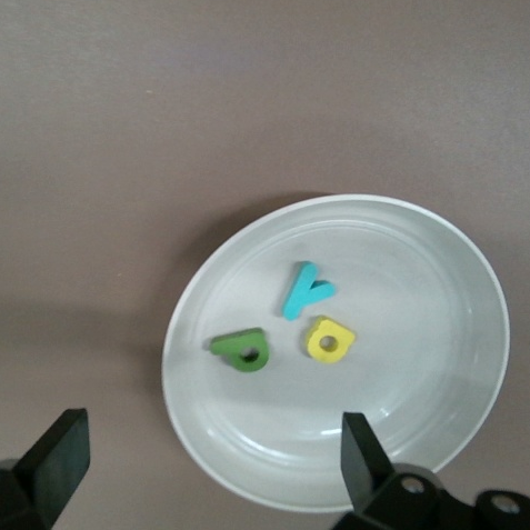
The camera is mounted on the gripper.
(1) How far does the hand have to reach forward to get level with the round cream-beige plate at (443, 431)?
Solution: 0.099 meters
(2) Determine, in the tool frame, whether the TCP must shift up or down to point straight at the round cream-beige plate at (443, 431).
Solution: down
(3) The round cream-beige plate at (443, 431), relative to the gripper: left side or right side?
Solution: right
